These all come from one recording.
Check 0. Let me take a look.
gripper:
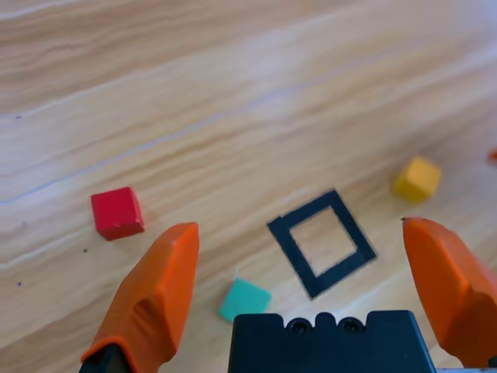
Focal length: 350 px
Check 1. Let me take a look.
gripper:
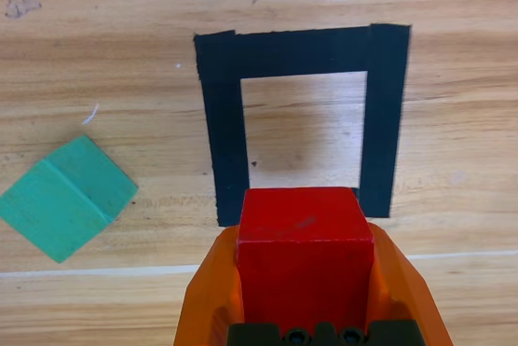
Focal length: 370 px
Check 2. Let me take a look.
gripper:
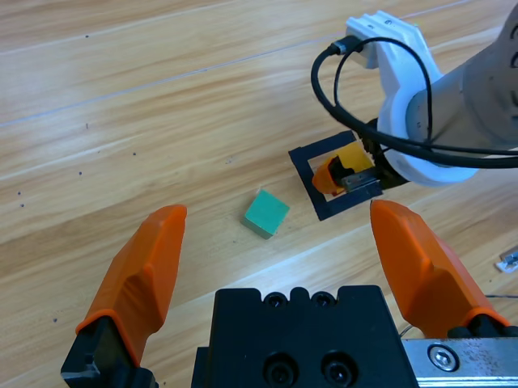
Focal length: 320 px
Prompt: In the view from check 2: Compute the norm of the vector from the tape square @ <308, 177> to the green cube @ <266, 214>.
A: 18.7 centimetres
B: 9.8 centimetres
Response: B

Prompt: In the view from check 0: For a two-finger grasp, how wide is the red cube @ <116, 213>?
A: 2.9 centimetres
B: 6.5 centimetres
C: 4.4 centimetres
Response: C

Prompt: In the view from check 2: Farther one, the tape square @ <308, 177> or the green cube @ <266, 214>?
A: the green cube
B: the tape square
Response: B

